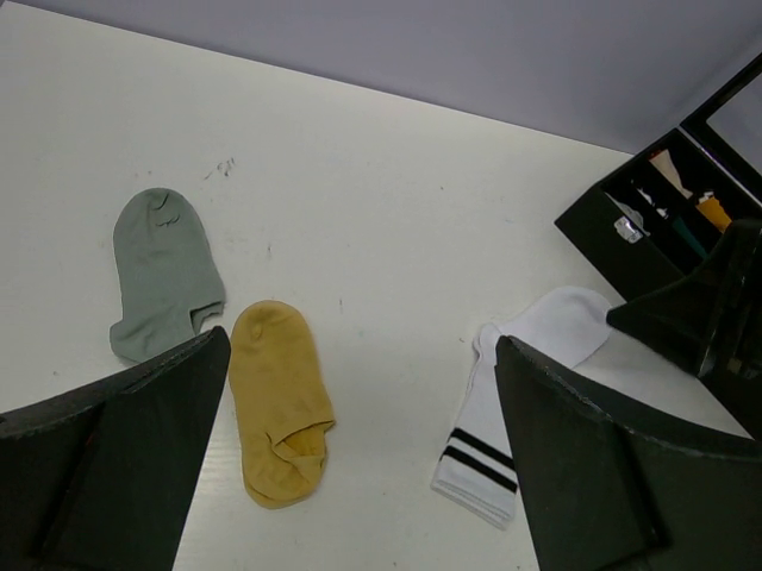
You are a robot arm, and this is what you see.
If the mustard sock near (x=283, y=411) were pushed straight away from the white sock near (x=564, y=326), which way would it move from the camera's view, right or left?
Left.
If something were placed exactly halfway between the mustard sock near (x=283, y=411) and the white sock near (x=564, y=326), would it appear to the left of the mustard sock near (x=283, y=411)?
No.
